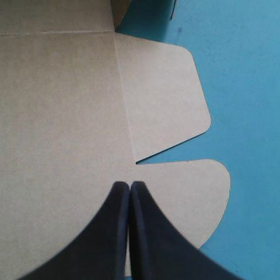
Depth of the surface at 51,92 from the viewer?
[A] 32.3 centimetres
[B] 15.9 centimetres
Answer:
[A] 32.3 centimetres
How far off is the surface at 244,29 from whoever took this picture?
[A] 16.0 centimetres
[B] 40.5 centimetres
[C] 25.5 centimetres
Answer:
[B] 40.5 centimetres
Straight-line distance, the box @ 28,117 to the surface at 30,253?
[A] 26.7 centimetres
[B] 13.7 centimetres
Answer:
[B] 13.7 centimetres
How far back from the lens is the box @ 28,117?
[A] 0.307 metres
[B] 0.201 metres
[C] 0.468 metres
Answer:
[A] 0.307 metres
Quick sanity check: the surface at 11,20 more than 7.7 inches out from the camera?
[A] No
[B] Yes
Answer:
[B] Yes
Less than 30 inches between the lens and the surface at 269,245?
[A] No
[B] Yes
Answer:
[B] Yes
